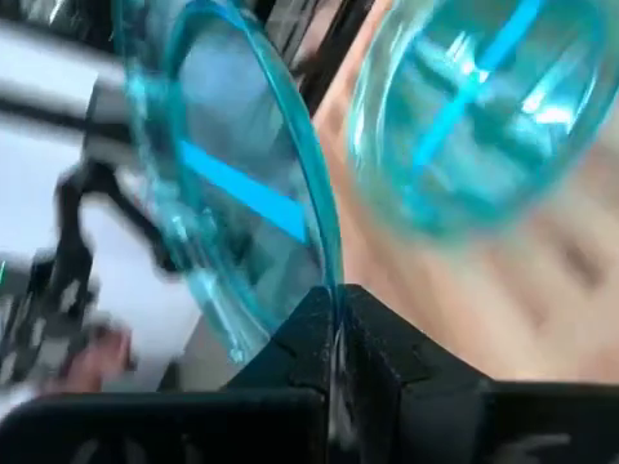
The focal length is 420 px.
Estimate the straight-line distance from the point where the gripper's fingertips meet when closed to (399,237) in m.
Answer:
0.14

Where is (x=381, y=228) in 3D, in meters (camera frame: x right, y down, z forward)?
(0.044, -0.002, 0.258)

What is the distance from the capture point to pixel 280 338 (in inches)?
2.93

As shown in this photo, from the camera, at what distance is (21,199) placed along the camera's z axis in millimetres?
2677

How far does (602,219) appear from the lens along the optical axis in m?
0.15

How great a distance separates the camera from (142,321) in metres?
3.68

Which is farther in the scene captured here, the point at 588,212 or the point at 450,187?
the point at 450,187

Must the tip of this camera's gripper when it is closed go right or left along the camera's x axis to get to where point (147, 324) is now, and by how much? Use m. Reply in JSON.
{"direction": "left", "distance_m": 1.474}

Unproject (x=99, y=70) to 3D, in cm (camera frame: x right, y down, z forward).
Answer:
(-167.5, -129.1, 326.7)

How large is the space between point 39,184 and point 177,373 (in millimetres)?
2418

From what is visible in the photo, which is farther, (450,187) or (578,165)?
(450,187)

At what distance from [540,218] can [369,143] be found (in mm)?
132

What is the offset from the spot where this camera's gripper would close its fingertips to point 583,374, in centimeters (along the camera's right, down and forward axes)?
(9.2, 3.3, 4.4)

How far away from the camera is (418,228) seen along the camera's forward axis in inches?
9.11

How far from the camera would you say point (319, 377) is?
0.06 meters

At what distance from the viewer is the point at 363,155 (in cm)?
28.7

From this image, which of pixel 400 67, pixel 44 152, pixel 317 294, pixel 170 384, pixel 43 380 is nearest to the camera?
pixel 317 294

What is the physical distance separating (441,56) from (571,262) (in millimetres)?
134

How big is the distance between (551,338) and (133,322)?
12.906 feet

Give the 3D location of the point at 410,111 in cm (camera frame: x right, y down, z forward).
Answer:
(5.9, -7.1, 24.9)

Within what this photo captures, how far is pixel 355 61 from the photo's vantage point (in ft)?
1.05

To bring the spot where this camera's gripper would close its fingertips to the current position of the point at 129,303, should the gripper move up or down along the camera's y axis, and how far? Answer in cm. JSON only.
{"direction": "down", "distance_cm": 59.5}

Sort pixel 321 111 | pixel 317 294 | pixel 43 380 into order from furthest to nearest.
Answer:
1. pixel 43 380
2. pixel 321 111
3. pixel 317 294

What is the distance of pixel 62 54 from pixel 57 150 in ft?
3.04

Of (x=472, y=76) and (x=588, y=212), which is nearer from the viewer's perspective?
(x=588, y=212)

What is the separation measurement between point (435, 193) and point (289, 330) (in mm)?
166

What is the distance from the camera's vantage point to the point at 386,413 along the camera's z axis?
2.61 inches
